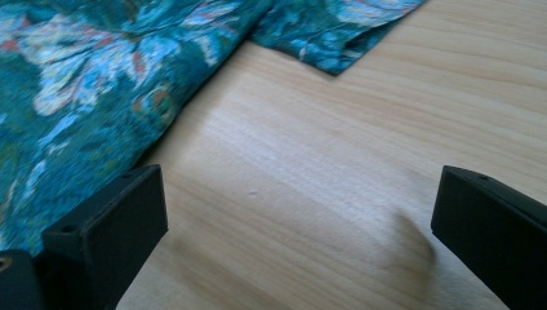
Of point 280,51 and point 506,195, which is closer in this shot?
point 506,195

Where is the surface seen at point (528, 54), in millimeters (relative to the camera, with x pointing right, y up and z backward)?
(130, 51, -142)

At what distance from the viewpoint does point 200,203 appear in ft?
0.358

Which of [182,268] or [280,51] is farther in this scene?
[280,51]

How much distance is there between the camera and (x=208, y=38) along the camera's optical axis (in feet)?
0.425

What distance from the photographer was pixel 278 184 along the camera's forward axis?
11.2cm

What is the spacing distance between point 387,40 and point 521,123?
0.238ft

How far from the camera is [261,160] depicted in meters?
0.117

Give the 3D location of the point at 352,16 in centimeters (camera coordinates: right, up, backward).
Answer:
(4.4, 7.7, -15.5)

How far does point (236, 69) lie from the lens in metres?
0.143

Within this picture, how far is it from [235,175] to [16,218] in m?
0.078

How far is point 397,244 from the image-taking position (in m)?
0.099

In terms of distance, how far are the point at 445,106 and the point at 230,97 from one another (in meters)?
0.100

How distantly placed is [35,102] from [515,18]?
0.249 metres

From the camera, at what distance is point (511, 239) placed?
60mm

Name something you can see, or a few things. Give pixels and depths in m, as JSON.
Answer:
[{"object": "cloth", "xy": [83, 84], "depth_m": 0.128}]

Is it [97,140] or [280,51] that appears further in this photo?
[280,51]

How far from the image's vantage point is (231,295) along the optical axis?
9.3 centimetres
